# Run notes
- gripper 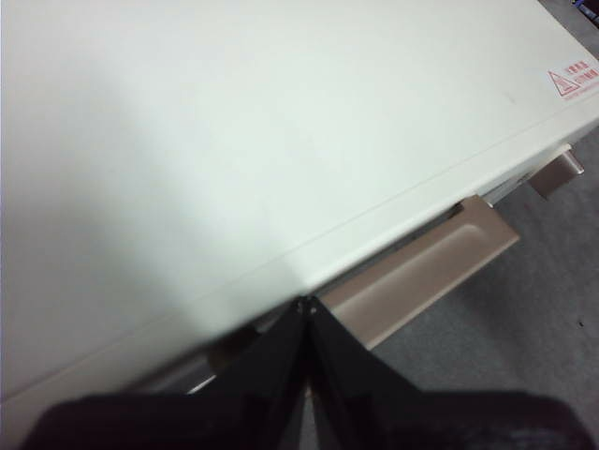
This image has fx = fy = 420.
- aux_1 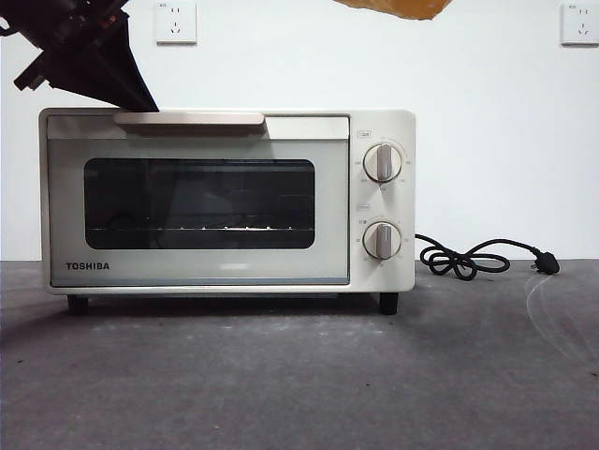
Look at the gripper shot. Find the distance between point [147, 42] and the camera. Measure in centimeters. 16 centimeters
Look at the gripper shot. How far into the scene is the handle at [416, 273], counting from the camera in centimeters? 16 centimeters
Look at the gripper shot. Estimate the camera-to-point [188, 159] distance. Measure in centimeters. 15 centimeters
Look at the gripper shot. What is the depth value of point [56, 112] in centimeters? 14 centimeters
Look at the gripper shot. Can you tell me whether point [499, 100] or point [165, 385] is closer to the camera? point [165, 385]
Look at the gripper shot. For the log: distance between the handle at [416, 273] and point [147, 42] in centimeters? 13 centimeters
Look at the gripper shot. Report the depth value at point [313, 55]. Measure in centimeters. 18 centimeters
